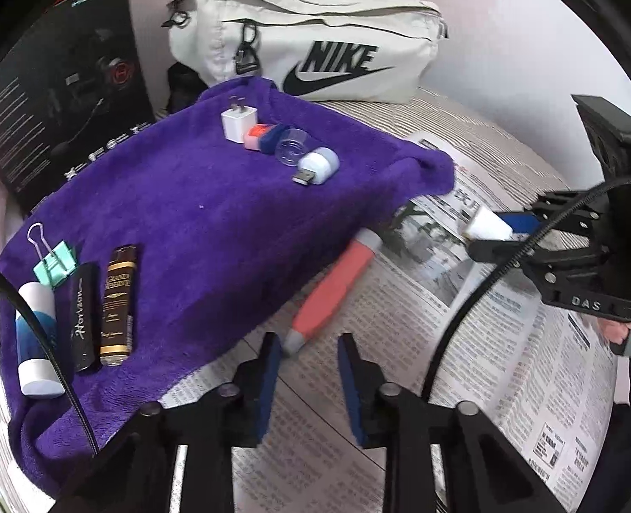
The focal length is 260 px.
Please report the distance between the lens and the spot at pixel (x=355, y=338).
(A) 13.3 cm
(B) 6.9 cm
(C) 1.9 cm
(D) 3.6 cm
A
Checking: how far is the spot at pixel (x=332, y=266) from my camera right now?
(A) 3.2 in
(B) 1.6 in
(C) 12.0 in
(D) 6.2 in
D
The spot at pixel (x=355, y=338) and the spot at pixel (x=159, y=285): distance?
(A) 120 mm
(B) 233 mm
A
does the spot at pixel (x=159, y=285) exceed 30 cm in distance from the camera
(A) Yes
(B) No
B
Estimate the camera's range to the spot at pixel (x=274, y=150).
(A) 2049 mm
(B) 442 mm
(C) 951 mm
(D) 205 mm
D
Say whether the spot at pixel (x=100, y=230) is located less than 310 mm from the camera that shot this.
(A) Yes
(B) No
A
